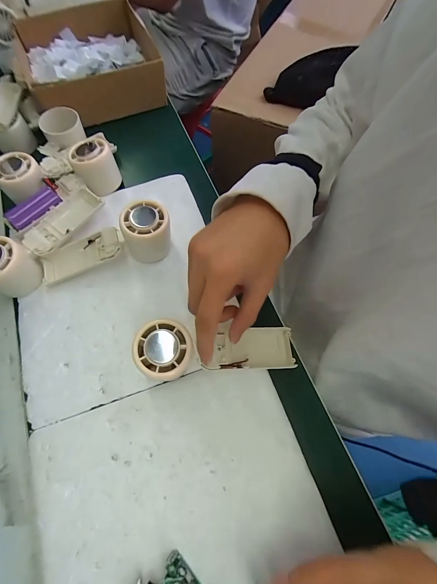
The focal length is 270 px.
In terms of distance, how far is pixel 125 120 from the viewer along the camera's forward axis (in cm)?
44.1

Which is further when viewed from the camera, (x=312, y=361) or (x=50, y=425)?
(x=312, y=361)

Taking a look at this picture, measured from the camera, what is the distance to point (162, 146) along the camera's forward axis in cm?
44.4

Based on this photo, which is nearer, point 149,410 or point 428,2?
point 428,2

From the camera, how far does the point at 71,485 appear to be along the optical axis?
24.9cm

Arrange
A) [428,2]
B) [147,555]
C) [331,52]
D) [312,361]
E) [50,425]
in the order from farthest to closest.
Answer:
1. [331,52]
2. [312,361]
3. [50,425]
4. [147,555]
5. [428,2]

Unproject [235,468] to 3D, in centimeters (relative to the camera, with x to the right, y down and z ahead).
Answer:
(1.5, 16.6, 26.5)

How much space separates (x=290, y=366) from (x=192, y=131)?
40.36 inches

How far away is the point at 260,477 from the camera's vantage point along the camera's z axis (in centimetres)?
26.1

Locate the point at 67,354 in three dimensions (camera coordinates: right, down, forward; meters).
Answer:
(-0.167, 0.069, 0.292)

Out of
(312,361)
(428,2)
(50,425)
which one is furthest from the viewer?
(312,361)

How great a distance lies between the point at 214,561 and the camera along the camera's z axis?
0.237 meters

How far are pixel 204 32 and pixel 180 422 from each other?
95.6 cm

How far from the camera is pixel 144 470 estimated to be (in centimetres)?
26.0

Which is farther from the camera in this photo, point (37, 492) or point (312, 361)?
point (312, 361)

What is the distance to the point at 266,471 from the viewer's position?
0.263 meters

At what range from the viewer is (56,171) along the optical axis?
360 mm

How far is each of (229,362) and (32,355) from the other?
0.703 feet

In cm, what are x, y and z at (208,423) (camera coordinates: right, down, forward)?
(-1.2, 13.2, 28.0)

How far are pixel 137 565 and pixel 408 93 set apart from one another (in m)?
0.411

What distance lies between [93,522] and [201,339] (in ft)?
0.632

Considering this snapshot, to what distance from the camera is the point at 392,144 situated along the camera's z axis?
0.202 meters

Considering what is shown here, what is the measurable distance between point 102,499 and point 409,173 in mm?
366
